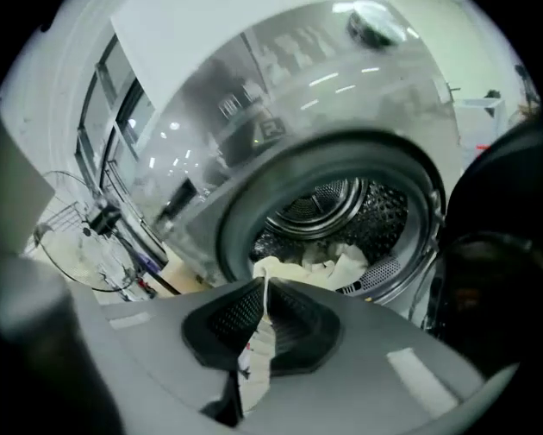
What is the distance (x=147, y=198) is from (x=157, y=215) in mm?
37

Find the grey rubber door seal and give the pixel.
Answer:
[246, 223]

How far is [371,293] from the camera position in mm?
279

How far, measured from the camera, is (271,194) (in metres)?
0.150

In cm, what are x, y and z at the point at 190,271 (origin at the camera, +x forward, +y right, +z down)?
(92.6, -66.5, 44.7)

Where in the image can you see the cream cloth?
(291, 272)

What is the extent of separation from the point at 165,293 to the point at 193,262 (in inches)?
44.09

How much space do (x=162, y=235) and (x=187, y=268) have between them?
90.8cm

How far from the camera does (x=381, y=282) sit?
0.867 ft

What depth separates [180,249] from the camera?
0.237 meters

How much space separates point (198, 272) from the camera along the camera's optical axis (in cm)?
27.0

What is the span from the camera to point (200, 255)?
23.4 cm

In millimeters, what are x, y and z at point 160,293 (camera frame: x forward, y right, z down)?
(882, -1013, 713)

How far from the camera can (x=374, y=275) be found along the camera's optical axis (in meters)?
0.277

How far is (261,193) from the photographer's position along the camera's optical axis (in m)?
0.150
